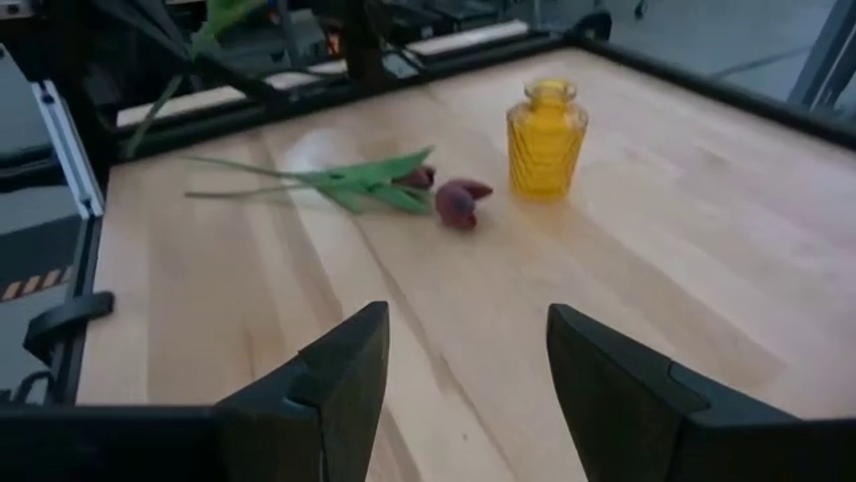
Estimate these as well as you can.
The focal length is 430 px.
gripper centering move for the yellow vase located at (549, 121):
Right by 9.3 cm; up by 2.3 cm.
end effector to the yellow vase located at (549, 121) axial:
29.6 cm.
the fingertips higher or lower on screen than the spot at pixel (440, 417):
Higher.
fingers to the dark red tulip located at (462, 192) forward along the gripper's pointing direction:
28.0 cm.
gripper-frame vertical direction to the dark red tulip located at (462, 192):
Down.
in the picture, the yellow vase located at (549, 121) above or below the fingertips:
Above.
